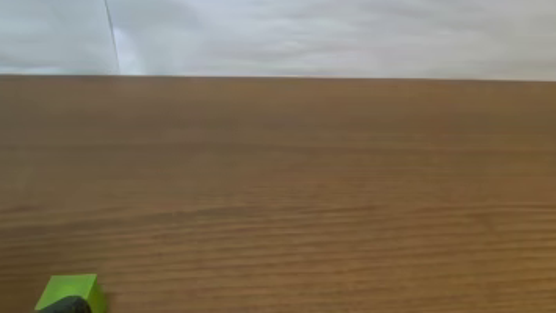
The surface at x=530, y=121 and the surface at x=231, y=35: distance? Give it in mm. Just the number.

360

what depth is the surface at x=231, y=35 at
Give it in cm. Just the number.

62.9

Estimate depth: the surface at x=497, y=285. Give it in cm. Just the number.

33.2

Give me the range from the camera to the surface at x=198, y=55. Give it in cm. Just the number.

64.5

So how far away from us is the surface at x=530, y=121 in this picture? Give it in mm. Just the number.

533

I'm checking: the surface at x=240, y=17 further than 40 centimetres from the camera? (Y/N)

Y

